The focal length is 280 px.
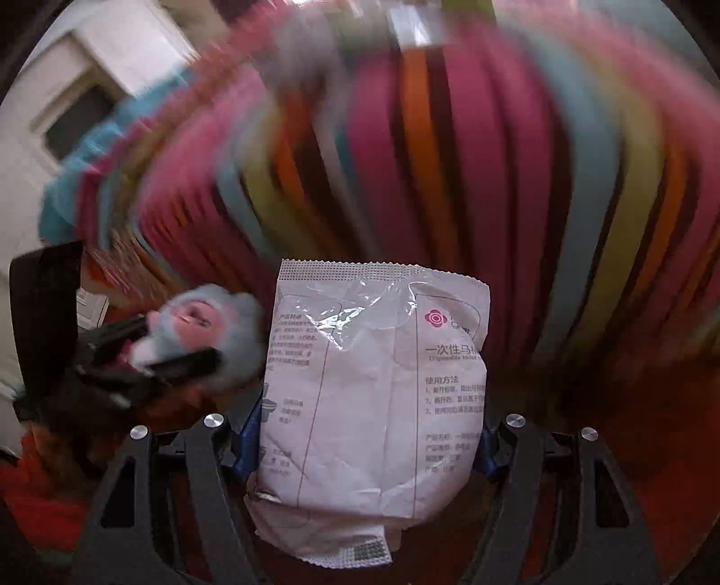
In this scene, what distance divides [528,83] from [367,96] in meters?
0.104

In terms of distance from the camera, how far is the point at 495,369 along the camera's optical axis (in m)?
0.340

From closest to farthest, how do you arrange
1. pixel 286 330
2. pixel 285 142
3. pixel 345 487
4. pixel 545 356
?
pixel 345 487, pixel 286 330, pixel 285 142, pixel 545 356

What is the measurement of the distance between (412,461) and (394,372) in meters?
0.030

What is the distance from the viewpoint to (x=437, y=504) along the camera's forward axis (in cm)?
6.9

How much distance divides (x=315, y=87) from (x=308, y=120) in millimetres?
46

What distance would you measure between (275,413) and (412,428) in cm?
4.5

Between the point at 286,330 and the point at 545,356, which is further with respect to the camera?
the point at 545,356

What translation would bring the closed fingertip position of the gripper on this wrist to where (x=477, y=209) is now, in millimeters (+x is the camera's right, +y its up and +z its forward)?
(65, 87, 18)

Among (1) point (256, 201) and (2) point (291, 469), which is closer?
(2) point (291, 469)

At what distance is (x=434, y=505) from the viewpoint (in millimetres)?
69

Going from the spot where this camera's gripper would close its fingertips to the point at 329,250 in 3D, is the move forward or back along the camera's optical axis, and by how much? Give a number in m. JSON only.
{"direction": "forward", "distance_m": 0.091}

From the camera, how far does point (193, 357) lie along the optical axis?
134 mm

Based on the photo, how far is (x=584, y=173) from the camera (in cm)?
10.1

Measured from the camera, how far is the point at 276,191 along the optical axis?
185mm

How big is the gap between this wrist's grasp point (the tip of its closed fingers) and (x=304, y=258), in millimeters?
139

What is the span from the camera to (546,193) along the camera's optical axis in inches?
4.78

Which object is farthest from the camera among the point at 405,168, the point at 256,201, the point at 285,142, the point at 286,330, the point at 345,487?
the point at 256,201

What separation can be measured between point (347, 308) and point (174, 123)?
66.5cm

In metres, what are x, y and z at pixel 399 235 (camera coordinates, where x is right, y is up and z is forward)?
(0.024, 0.040, 0.184)

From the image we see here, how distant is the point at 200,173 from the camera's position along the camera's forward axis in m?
0.215

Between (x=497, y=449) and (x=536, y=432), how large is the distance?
1.4 centimetres

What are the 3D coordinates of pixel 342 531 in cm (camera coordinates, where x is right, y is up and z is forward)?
(-0.7, -7.4, 6.3)

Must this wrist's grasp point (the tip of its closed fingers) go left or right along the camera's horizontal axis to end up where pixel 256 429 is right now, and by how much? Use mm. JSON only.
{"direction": "left", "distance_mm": 38}

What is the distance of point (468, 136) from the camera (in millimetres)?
119

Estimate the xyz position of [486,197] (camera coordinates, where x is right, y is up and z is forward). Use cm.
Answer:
(6.9, 5.5, 13.9)

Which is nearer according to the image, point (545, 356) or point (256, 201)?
point (256, 201)
